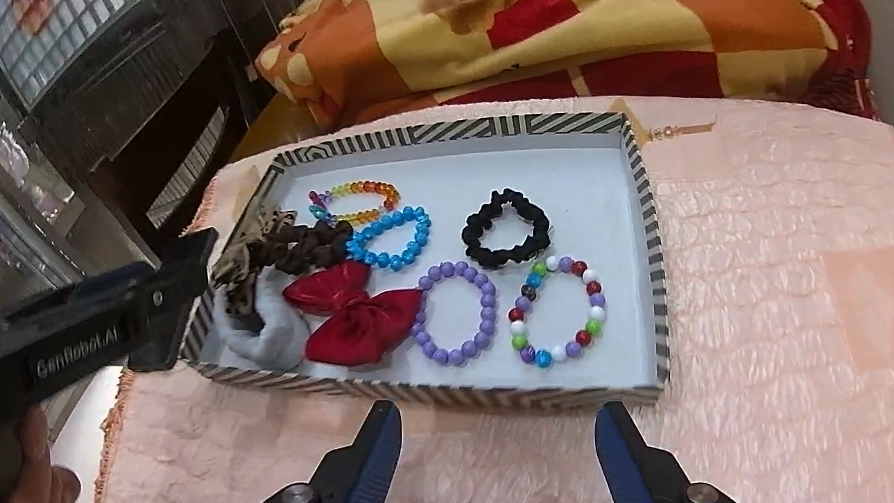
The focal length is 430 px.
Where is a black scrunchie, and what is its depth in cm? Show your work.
Location: (481, 221)
Opposite edges: (477, 264), (535, 205)
Apparent span = sqrt((535 - 477)^2 + (264 - 205)^2) = 83 px
Physical span ≈ 5.8 cm
Depth = focal length * physical span / apparent span = 430 * 5.8 / 83 = 30.0 cm
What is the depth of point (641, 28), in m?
0.29
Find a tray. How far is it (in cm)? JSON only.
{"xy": [578, 165], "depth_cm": 32.8}
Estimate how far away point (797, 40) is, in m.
0.26
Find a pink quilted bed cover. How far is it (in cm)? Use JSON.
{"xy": [836, 359], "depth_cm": 20.9}
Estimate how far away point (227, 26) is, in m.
0.52
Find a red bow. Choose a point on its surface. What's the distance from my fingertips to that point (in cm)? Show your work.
Where the fingertips would meet: pixel (495, 419), depth ≈ 12.9 cm
Red bow: pixel (366, 328), depth ≈ 25.0 cm
Forward = object depth - fingertip depth = 25.0 - 12.9 = 12.1 cm
Right of the fingertips ≈ -7.6 cm
Down from the fingertips ≈ -2.0 cm
Straight-line distance = sqrt(forward^2 + right^2 + down^2) = sqrt(12.1^2 + (-7.6)^2 + (-2.0)^2) = 14.4 cm
